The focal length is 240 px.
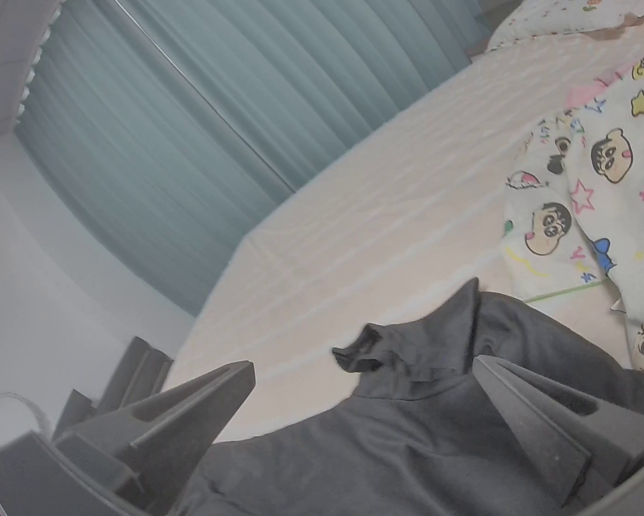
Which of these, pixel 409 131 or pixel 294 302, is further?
pixel 409 131

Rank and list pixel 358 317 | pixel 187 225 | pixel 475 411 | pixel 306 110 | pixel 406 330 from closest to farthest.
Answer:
pixel 475 411
pixel 406 330
pixel 358 317
pixel 306 110
pixel 187 225

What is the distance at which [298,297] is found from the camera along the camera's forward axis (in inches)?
16.28

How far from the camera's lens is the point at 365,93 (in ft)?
3.679

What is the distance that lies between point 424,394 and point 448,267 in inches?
5.20

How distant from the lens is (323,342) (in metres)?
0.290

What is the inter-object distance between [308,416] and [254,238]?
0.965 meters

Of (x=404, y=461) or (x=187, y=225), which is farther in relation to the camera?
(x=187, y=225)

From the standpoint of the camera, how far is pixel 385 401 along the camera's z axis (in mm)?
169

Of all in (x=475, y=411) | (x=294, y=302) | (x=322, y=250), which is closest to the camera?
(x=475, y=411)

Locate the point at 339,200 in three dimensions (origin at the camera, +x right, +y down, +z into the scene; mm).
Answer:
(43, -151, 617)

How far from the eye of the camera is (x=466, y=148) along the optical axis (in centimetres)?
34.3

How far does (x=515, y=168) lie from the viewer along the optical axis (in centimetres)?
19.4

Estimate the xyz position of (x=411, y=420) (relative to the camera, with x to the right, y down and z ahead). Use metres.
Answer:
(0.059, 0.115, 0.143)

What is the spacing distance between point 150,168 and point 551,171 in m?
1.960

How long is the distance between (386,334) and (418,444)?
0.278 ft

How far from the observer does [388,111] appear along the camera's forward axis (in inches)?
45.87

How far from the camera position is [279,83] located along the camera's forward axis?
1.116 m

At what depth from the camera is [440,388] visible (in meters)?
0.137

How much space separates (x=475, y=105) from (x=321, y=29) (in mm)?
1038

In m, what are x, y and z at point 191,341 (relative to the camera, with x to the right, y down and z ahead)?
(-0.439, 0.278, 0.743)

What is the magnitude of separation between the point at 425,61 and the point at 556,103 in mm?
1132

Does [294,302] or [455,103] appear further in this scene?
[455,103]
